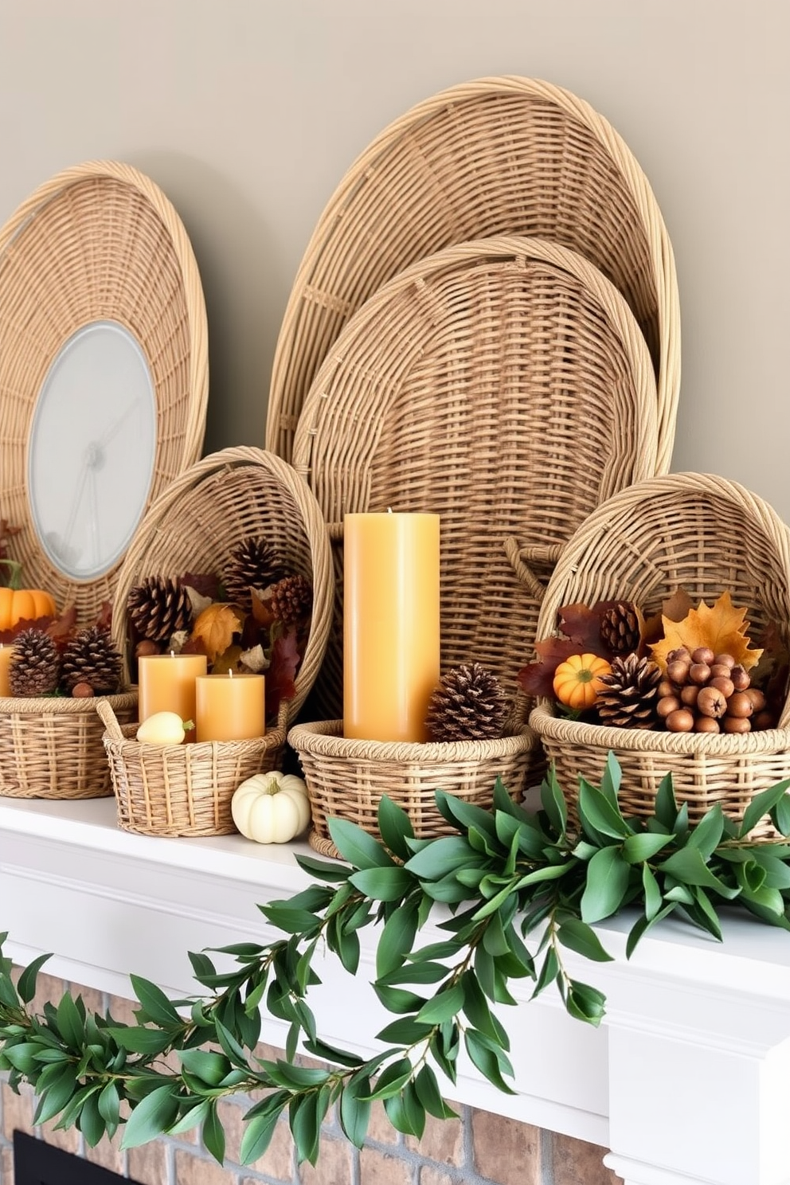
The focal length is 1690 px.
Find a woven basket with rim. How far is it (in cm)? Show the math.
Location: (480, 456)
Opposite edges: (371, 826), (527, 243)
Size in the image = √((527 - 371)² + (826 - 243)²) = 604 px
True size ≈ 50.0 cm
Distance = focal length · true size / size in the image = 1690 · 50.0 / 604 = 139.9 cm
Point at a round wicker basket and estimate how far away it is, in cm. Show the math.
Location: (476, 198)
Opposite edges: (299, 269), (647, 184)
Size in the image = √((647 - 299)² + (269 - 184)²) = 358 px
True size ≈ 30.1 cm
Distance = focal length · true size / size in the image = 1690 · 30.1 / 358 = 142.1 cm
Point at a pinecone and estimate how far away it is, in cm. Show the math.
Location: (467, 705)
Opposite edges: (430, 735), (498, 680)
Size in the image = √((498 - 430)² + (735 - 680)²) = 87 px
True size ≈ 6.4 cm
Distance = focal length · true size / size in the image = 1690 · 6.4 / 87 = 124.3 cm
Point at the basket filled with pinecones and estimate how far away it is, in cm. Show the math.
Location: (225, 614)
Opposite edges: (172, 834), (260, 451)
Size in the image = √((260 - 172)² + (834 - 451)²) = 393 px
True size ≈ 33.9 cm
Distance = focal length · true size / size in the image = 1690 · 33.9 / 393 = 145.8 cm
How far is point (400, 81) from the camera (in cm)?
150.5
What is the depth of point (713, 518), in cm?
124.2
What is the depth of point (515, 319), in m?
1.395
